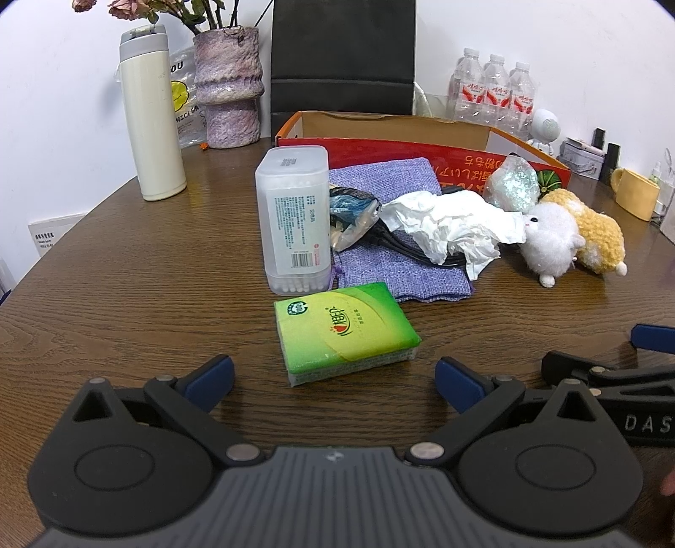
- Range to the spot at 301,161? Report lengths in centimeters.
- The spot at 301,161 sits about 17.1 cm away.
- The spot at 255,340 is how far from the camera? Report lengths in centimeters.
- Estimated at 17.1 cm.
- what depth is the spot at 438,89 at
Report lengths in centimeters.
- 55.0 cm.
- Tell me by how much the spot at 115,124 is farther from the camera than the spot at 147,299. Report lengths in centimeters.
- Around 35.9 cm deeper.
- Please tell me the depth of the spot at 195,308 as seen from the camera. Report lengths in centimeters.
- Maybe 19.0 cm.
